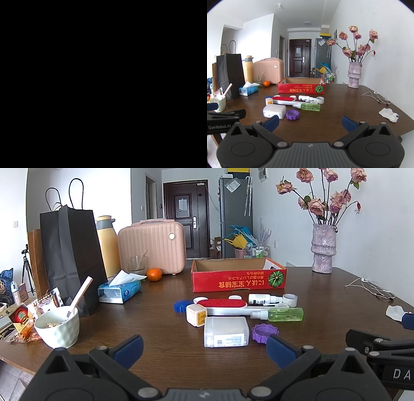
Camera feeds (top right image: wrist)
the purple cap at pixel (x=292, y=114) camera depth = 39.1 cm
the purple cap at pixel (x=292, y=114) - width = 5.7 cm
